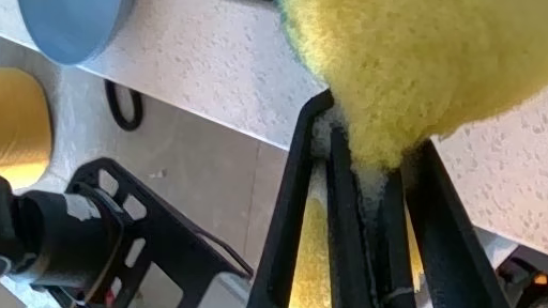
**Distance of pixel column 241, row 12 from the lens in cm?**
52.5

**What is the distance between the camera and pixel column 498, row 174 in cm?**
39.4

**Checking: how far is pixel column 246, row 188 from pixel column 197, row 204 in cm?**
21.0

